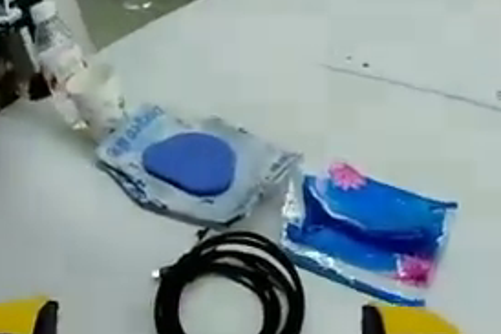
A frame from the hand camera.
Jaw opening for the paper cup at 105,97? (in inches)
2.1 in.
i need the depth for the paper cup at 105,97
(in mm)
438 mm.
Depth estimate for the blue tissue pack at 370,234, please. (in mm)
270 mm.
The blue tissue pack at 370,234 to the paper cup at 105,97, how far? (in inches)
12.4 in.
